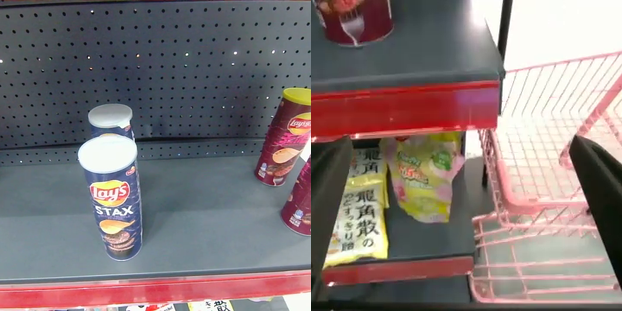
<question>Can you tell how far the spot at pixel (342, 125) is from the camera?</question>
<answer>about 20.9 cm</answer>
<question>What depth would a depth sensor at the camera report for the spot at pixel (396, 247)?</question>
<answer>about 50.3 cm</answer>
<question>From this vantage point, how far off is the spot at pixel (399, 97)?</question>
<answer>about 20.8 cm</answer>
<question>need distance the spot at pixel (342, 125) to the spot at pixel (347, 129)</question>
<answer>about 0.5 cm</answer>
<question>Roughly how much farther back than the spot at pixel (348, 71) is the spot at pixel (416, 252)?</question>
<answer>about 29.8 cm</answer>
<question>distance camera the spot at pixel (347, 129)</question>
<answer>about 21.1 cm</answer>
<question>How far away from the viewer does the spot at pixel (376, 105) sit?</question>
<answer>about 20.7 cm</answer>
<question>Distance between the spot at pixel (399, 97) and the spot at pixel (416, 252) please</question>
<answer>about 36.5 cm</answer>
